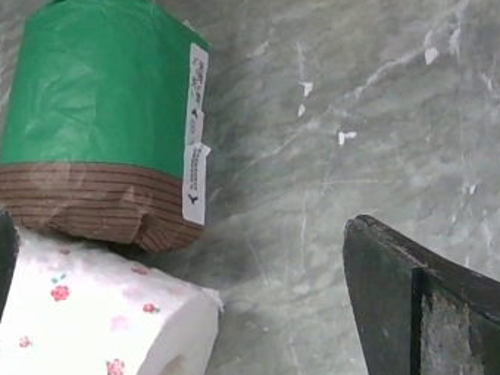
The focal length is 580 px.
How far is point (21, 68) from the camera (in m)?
0.333
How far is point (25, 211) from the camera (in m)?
0.302
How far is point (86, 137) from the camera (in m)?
0.297
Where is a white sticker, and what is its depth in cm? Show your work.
Position in the image: (194, 158)
Endpoints: (192, 220), (197, 143)
Size in the image = sqrt((197 - 192)^2 + (220 - 143)^2) = 77 px
Actual size: about 4.4 cm
Distance from the camera = focal length * actual size / size in the image = 580 * 4.4 / 77 = 33.1 cm
